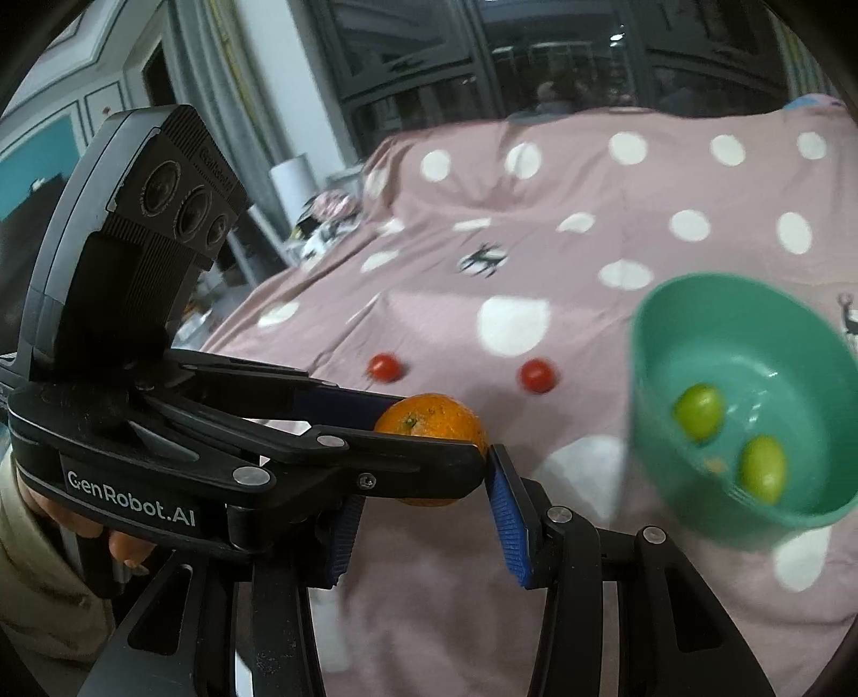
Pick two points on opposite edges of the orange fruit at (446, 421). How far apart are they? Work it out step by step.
True span ≈ 3.4 cm
Edge pixels: (389, 408), (484, 430)
Span in the image = √((484 − 389)² + (430 − 408)²) = 98 px
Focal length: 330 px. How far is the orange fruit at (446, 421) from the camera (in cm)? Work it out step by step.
Distance from the camera = focal length × true span ÷ span in the image = 330 × 3.4 ÷ 98 = 11.4 cm
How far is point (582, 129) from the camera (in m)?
0.434
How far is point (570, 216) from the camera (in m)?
0.495
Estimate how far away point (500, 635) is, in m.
0.109
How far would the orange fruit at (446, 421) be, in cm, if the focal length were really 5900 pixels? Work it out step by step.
Distance from the camera = focal length × true span ÷ span in the image = 5900 × 3.4 ÷ 98 = 204.7 cm
